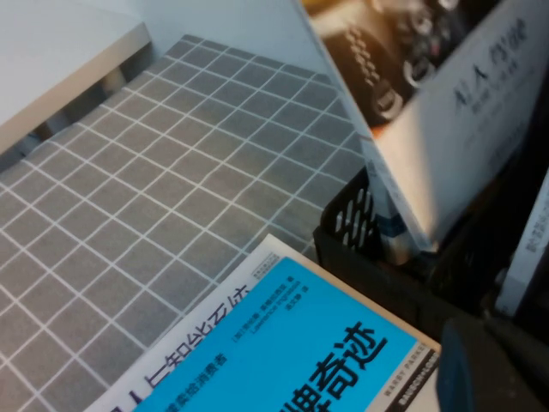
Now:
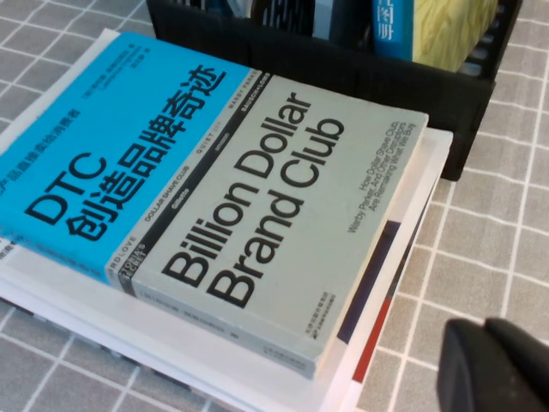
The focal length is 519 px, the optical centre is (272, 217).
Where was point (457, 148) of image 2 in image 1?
out of view
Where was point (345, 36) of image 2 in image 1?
[539, 310]
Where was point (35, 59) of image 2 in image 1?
[201, 231]
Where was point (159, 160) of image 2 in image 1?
out of view
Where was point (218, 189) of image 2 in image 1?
out of view
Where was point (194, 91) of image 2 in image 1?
[348, 358]
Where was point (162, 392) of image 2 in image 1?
out of view
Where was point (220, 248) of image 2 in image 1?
out of view
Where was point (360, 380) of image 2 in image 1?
out of view
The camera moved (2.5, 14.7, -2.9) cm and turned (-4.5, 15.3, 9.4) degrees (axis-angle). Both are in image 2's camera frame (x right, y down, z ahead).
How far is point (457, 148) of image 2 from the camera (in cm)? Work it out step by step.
Same point in image 1: out of view, so can't triangulate
Depth ≈ 36.6 cm
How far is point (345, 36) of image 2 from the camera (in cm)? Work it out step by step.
Same point in image 1: (539, 310)
Lens distortion: small
Without the rotation = (539, 310) rotated by (4.5, -15.3, -9.4) degrees = (388, 232)
Parallax in y = 232 - 36 = 196 px
Pixels from centre = 232 - 217 = 15 px
Depth = (focal length × move down - pixels from centre × move ahead) / parallax = (519 × 14.7 - 15 × (-2.9)) / 196 = (7629.3 - (-43.5)) / 196 = 7672.8 / 196 = 39.1 cm
